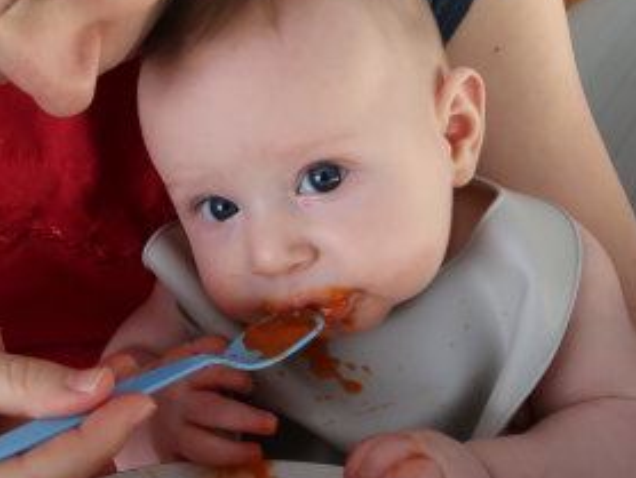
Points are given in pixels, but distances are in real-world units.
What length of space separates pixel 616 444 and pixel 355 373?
18 cm

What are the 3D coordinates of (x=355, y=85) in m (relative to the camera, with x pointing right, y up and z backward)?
(0.02, 0.10, -0.74)

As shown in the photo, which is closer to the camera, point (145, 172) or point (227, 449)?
point (227, 449)

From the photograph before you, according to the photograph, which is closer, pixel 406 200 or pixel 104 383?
pixel 104 383

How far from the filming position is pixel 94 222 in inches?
36.0

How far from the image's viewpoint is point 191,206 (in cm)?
79

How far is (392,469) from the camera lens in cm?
70

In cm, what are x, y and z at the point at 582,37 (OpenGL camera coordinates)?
(31, 24, -140)

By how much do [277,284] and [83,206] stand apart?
0.21m

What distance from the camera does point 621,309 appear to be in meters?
0.87

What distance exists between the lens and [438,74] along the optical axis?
0.80 meters

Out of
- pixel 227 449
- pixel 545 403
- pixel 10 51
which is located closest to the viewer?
pixel 10 51

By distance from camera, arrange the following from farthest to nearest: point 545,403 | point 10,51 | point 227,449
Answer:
point 545,403, point 227,449, point 10,51

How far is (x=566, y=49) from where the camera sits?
99 centimetres

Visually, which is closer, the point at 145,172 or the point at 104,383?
the point at 104,383

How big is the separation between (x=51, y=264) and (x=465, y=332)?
322mm

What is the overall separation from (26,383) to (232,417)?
19 cm

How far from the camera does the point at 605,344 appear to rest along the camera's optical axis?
2.78ft

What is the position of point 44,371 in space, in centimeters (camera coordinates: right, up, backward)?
(-14, -7, -61)

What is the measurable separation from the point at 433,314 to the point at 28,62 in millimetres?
373

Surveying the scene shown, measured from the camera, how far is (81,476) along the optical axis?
0.63m

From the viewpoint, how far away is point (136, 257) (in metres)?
0.93

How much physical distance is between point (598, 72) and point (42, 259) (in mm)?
714
